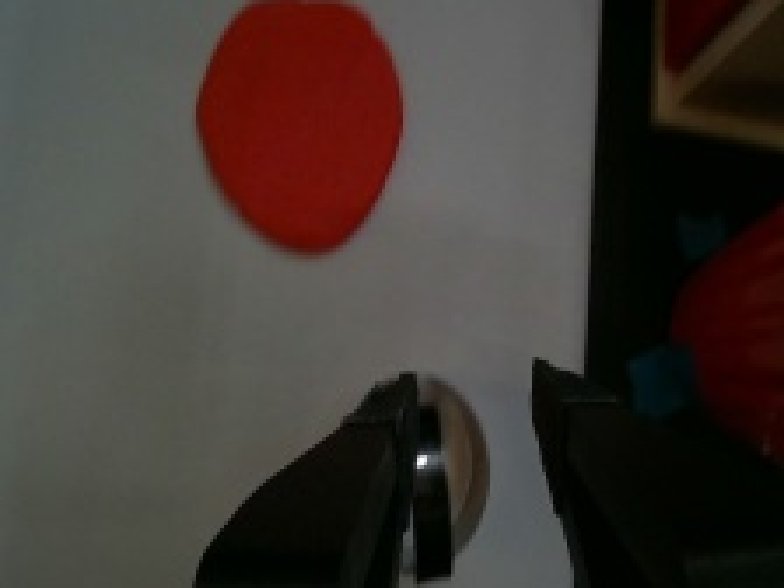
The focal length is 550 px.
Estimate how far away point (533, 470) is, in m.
0.238
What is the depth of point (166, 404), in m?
0.215
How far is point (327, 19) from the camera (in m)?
0.230
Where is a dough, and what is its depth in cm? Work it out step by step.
Pixel: (302, 120)
Edge pixels: (197, 126), (400, 126)
Size in the image = 400 − 197 = 203 px
Actual size ≈ 8.2 cm
Distance from the camera = focal length × actual size / size in the image = 550 × 8.2 / 203 = 22.2 cm
